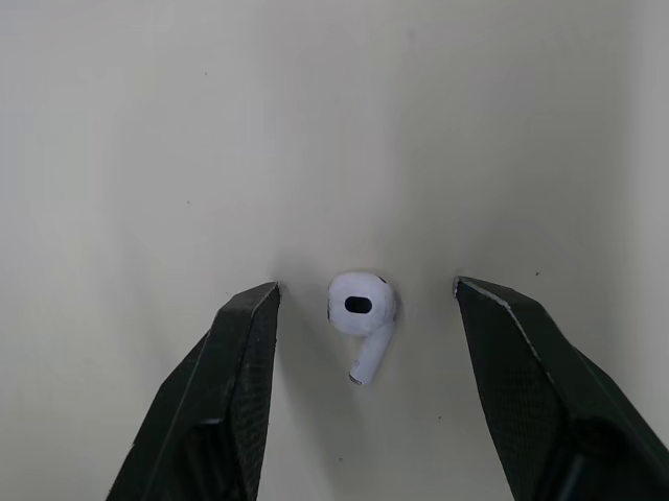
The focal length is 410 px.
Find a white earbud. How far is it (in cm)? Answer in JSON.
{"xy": [361, 305], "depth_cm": 9.7}
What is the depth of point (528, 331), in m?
0.069
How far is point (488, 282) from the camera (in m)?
0.092
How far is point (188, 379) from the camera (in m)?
0.066
